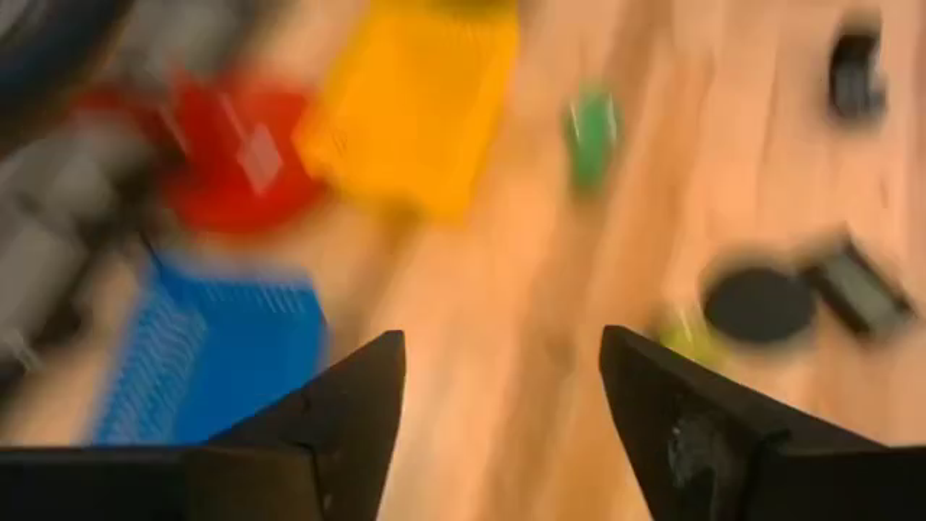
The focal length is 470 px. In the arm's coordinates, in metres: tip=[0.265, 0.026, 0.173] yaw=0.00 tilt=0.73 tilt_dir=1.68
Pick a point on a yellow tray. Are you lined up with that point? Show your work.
Yellow tray: at (394, 138)
Spot straight below the gripper: (517, 411)
Error right in the picture: about -0.086 m
Error up in the picture: about 0.202 m
Picture right, in the arm's axes = (cos(yaw), sin(yaw)) = (cos(0.00), sin(0.00)) = (1.000, 0.000)
Picture up, in the arm's axes = (-sin(yaw), cos(yaw)) = (0.000, 1.000)
Move = error right * picture right + error up * picture up = -0.086 * (1.000, 0.000) + 0.202 * (0.000, 1.000) = (-0.086, 0.202) m
Target = tip + move = (0.265, 0.026) + (-0.086, 0.202) = (0.179, 0.228) m
Length of the move = sqrt((-0.086)^2 + 0.202^2) = 0.220 m
Lined up (within 0.02 m)? 0.220 >= 0.02, so no
